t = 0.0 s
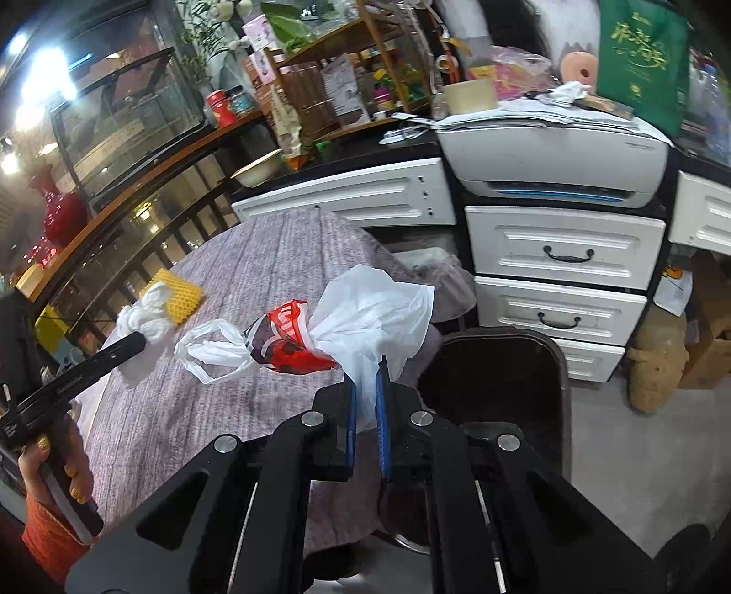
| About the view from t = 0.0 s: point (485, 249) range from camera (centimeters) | 55.5 |
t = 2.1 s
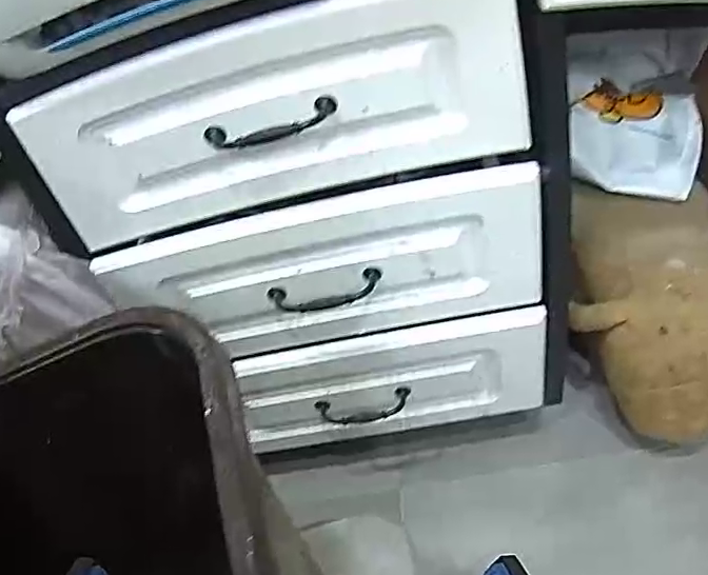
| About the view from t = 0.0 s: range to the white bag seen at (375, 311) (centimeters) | 12.4 |
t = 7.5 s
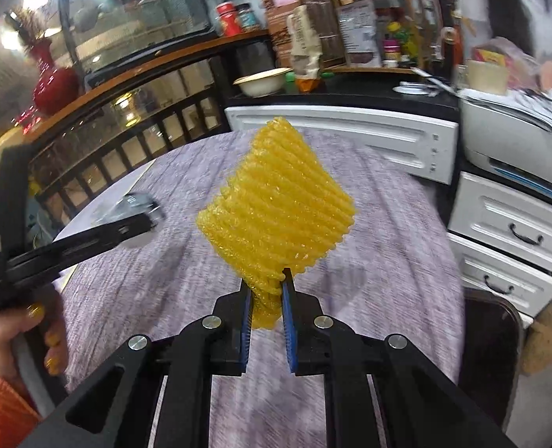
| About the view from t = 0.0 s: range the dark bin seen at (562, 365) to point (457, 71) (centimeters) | 73.5 |
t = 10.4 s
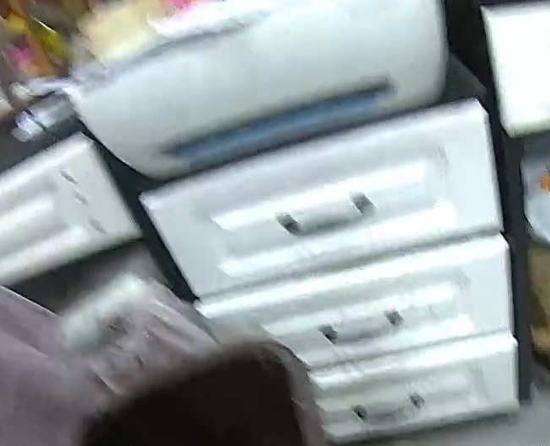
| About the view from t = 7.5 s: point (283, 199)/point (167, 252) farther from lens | point (167, 252) |
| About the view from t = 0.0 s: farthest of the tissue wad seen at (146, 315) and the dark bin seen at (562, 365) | dark bin |
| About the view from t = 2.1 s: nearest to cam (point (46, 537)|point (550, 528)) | point (46, 537) |
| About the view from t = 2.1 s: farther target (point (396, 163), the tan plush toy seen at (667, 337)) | tan plush toy seen at (667, 337) |
